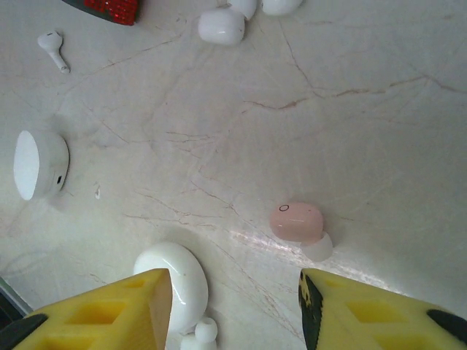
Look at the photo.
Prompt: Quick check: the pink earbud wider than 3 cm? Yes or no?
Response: No

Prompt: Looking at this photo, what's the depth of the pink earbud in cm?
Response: 11.4 cm

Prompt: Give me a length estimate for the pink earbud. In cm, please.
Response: 2.7 cm

